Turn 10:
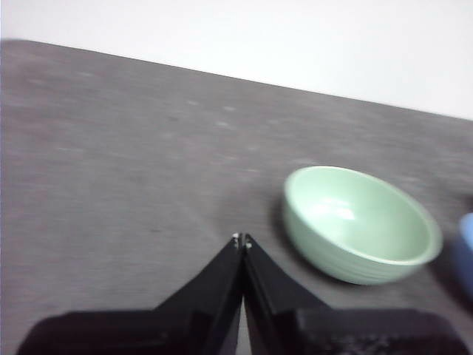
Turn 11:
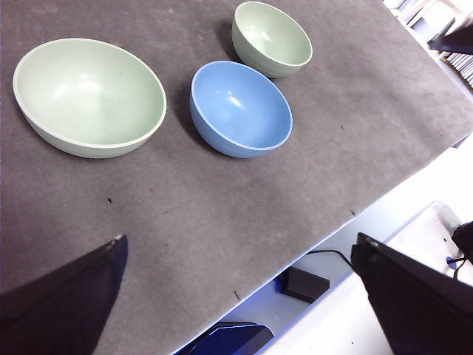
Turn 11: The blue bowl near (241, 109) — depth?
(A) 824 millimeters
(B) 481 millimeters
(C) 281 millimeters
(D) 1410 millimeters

B

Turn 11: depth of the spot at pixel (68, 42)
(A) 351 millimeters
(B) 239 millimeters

A

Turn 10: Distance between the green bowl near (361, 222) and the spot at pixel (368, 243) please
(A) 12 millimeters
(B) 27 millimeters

B

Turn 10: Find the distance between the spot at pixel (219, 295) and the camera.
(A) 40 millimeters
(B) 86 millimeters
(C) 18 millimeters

B

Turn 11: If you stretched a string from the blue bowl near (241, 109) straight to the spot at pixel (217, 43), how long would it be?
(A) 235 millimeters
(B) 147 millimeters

B

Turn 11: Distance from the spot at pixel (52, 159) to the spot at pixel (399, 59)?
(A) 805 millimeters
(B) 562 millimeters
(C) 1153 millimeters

A

